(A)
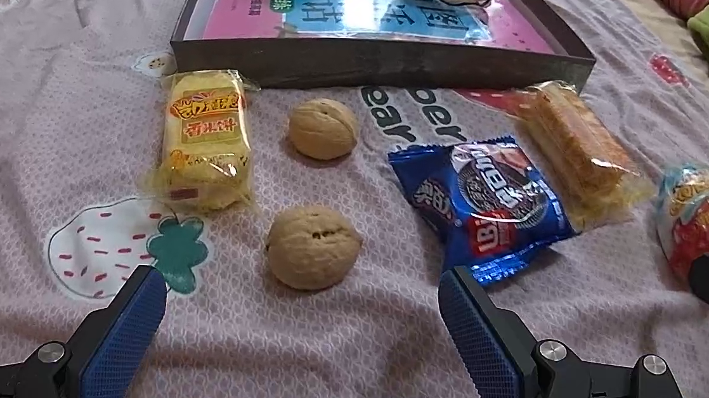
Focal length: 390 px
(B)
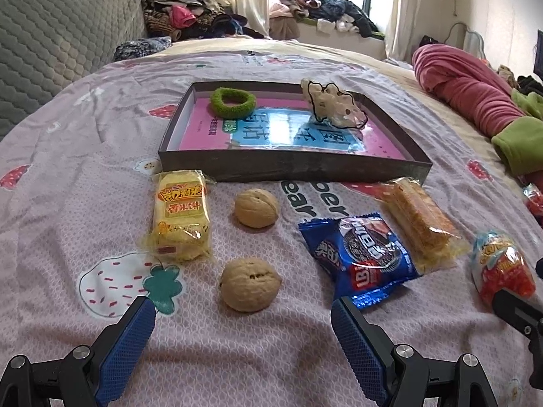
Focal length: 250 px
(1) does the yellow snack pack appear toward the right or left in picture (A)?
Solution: left
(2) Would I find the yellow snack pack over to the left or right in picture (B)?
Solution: left
